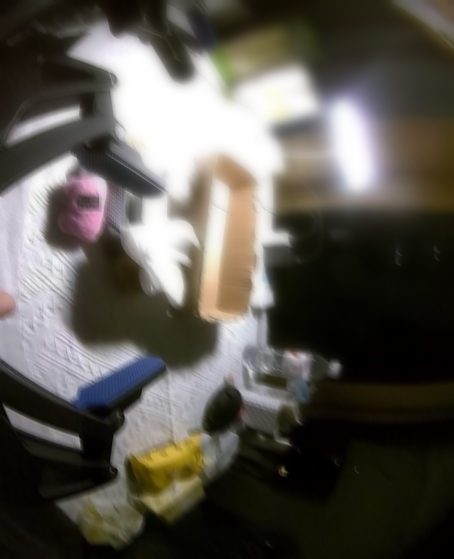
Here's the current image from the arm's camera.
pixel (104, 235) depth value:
22 centimetres.
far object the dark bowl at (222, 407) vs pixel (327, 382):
Pixel (327, 382).
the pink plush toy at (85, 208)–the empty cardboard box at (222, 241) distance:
26 centimetres.
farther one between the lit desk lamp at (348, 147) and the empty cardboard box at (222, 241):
The empty cardboard box.
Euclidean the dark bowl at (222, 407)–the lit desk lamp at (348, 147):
52 centimetres.
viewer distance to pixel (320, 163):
52 centimetres.
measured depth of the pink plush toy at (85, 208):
18 centimetres.
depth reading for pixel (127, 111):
21 centimetres.
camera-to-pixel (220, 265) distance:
40 centimetres.
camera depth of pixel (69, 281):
19 centimetres.
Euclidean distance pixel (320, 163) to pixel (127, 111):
52 centimetres.
